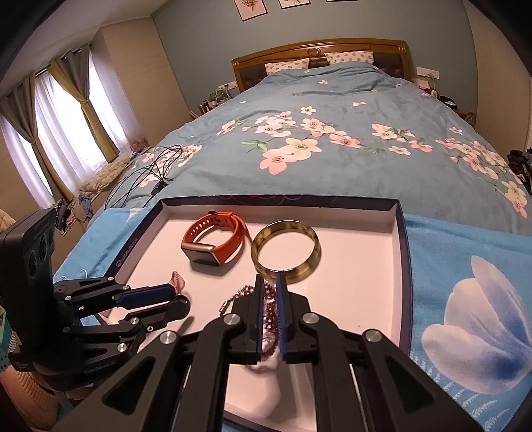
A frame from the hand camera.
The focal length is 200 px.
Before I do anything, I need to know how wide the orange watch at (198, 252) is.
6.7 cm
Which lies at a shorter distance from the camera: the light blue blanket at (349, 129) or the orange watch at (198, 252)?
The orange watch
